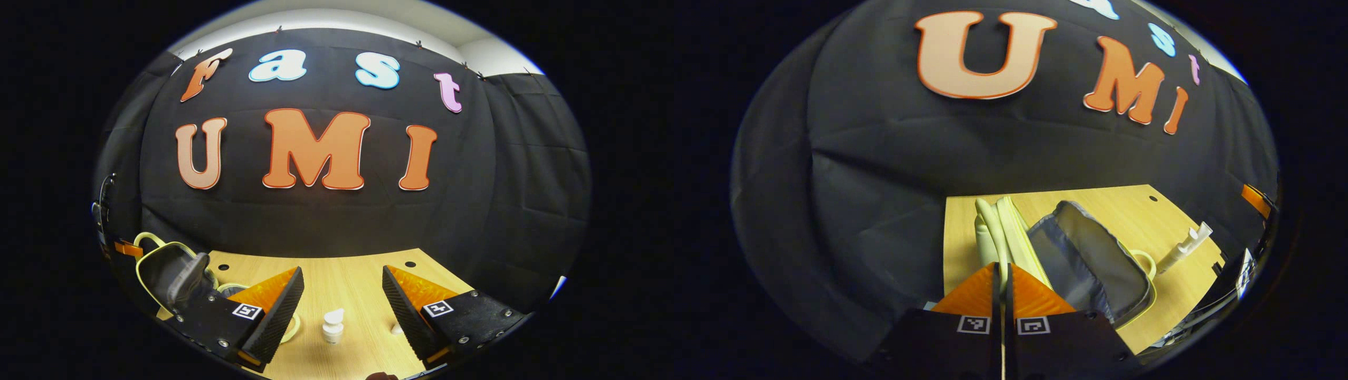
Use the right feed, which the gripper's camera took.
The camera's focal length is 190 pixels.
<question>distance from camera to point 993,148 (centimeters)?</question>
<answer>It's about 53.0 centimeters away.</answer>
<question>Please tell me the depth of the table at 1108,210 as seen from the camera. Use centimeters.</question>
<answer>The depth is 66.3 centimeters.</answer>
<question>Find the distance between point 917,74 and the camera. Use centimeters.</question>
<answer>Estimated at 31.7 centimeters.</answer>
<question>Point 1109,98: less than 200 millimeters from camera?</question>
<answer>No</answer>
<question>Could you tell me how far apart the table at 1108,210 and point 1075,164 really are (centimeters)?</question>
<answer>Around 25.3 centimeters, point to point.</answer>
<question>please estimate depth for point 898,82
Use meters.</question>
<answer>Approximately 0.320 meters.</answer>
